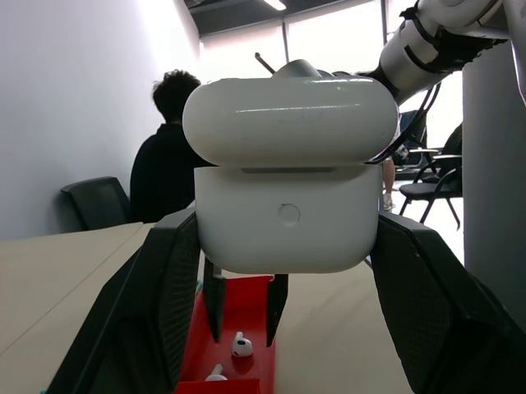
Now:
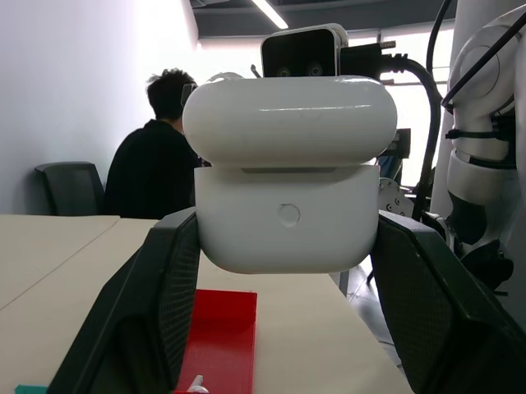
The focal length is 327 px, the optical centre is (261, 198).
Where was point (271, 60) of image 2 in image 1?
moved
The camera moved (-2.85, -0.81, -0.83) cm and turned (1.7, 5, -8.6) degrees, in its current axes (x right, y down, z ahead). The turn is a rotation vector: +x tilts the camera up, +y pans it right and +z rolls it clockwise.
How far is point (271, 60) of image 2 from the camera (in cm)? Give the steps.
Same point in image 1: it moved, so can't triangulate
Estimated depth ≈ 19.4 cm
